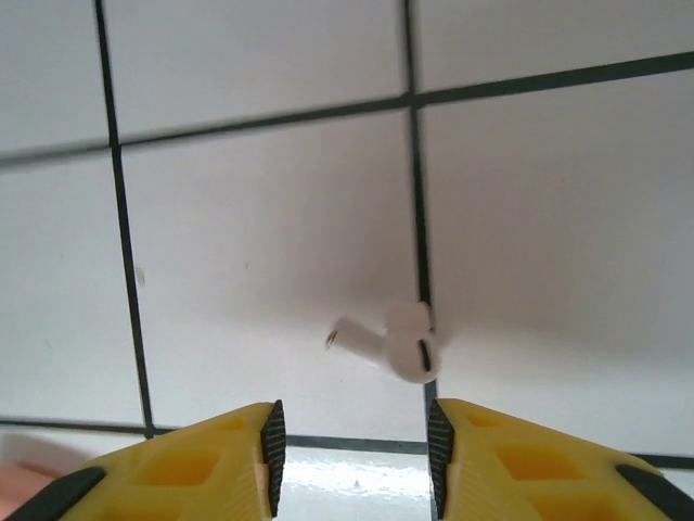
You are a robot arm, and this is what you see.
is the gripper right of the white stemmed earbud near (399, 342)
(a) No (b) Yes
(a)
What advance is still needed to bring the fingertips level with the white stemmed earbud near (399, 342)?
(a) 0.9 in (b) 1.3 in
(b)
